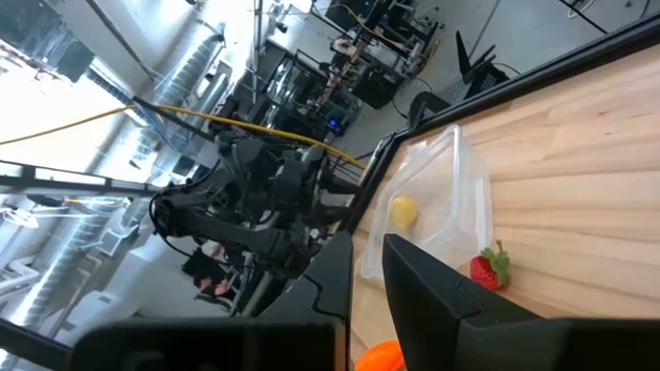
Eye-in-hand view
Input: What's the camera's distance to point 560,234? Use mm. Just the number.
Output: 284
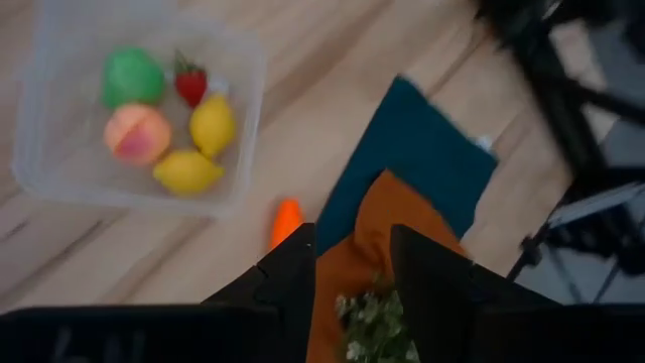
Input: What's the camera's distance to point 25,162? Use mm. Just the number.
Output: 284
